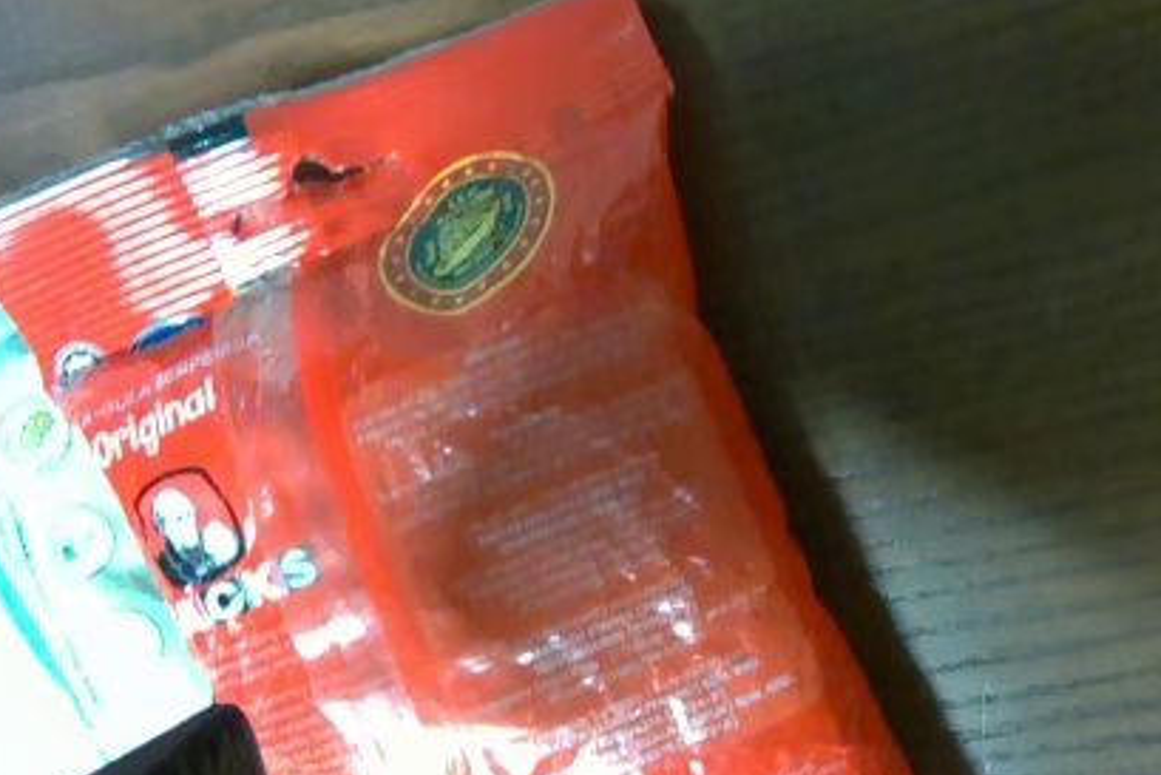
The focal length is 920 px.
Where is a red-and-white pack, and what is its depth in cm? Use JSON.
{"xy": [347, 296], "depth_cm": 13.1}
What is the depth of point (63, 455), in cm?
14.5
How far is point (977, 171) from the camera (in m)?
0.14
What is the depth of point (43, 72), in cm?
17.1
